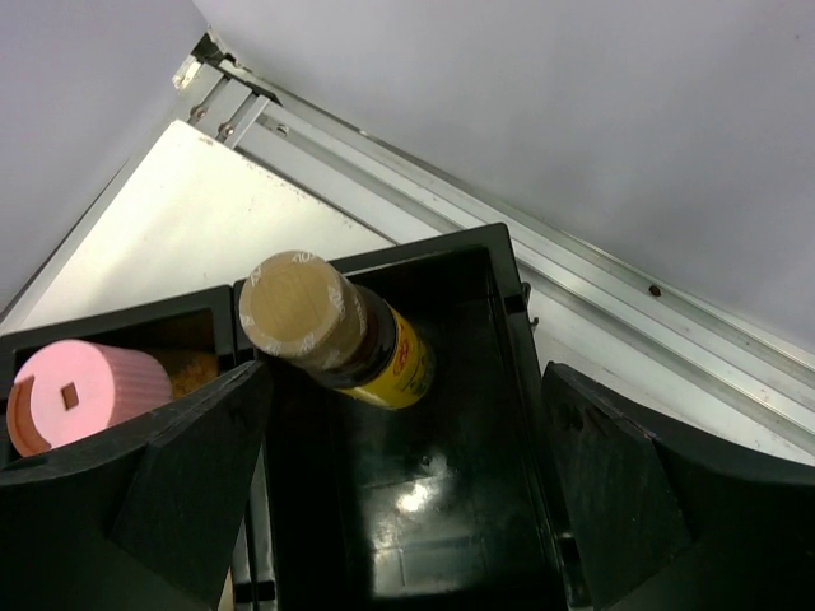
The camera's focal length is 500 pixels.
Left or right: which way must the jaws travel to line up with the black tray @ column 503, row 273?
Right
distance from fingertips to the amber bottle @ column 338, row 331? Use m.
0.031 m
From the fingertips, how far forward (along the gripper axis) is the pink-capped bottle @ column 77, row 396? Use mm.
12 mm
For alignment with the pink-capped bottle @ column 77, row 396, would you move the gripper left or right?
Left
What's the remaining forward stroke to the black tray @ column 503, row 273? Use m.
0.056 m
